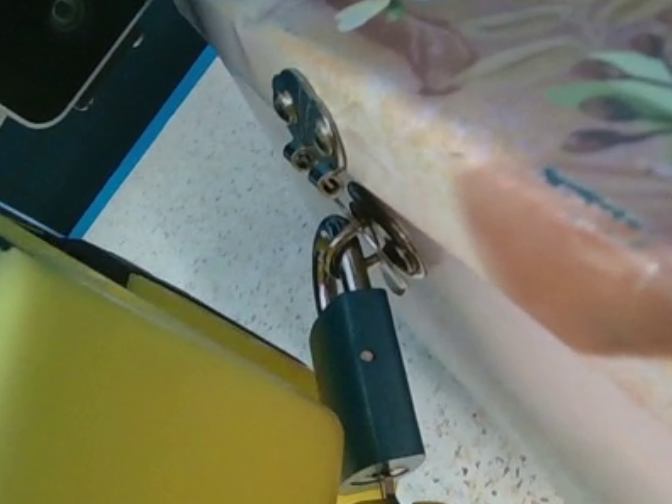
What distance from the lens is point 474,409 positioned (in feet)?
0.70

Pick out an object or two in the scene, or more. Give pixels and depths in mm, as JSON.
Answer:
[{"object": "padlock", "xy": [369, 387], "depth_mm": 97}]

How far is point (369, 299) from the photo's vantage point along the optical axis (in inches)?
4.11

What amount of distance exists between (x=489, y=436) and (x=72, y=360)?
0.17m

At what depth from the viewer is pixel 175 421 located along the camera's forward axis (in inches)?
2.47

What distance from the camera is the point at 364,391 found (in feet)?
0.32

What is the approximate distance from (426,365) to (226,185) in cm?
24.6

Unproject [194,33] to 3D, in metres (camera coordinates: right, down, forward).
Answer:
(-0.133, -0.208, 0.659)

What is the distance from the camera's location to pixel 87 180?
67.2 centimetres

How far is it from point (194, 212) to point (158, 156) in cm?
13.6

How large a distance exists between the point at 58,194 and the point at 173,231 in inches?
10.03

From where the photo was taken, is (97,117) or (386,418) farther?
(97,117)

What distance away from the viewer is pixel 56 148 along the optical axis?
2.135 ft

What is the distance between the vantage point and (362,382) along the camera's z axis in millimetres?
98

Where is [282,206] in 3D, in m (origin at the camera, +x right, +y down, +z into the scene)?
(-0.029, -0.025, 0.375)

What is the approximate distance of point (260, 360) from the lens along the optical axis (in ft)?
0.40

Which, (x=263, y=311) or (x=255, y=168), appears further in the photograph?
(x=255, y=168)

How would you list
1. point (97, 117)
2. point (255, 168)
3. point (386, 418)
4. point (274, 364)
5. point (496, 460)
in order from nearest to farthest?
point (386, 418) → point (274, 364) → point (496, 460) → point (255, 168) → point (97, 117)
